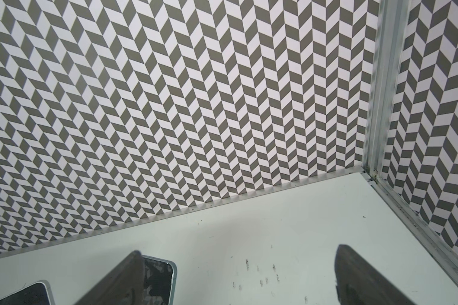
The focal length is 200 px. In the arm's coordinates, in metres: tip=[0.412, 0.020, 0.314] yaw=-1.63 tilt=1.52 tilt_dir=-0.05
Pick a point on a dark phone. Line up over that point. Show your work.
Dark phone: at (25, 303)
Where the gripper would land: below the image
Offset right in the image ≈ -0.343 m
Offset up in the image ≈ 0.089 m
Image right, in the arm's axes = (cos(yaw), sin(yaw)) = (cos(-1.63), sin(-1.63)) = (-0.059, -0.998)
Image up, in the arm's axes = (-sin(yaw), cos(yaw)) = (0.998, -0.059)
Move = offset right · image right + offset up · image up = -0.343 · (-0.059, -0.998) + 0.089 · (0.998, -0.059) = (0.109, 0.337) m
Goal = tip + move = (0.412, 0.020) + (0.109, 0.337) = (0.521, 0.357) m
Length of the move = √(0.109² + 0.337²) = 0.354 m
Lined up before the move (within 0.02 m)? 0.354 ≥ 0.02, so no
